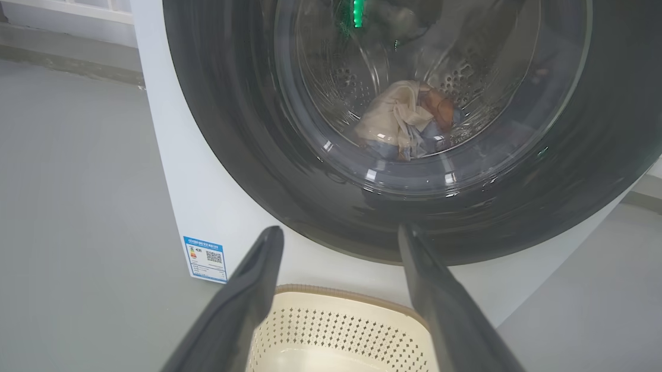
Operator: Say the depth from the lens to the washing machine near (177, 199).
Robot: Roughly 16.9 inches
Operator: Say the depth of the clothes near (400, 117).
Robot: Roughly 16.0 inches
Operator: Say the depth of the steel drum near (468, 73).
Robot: Roughly 14.0 inches
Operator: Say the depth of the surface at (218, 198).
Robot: Roughly 16.4 inches
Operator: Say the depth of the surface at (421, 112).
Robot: Roughly 15.9 inches
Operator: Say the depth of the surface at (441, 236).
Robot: Roughly 13.6 inches
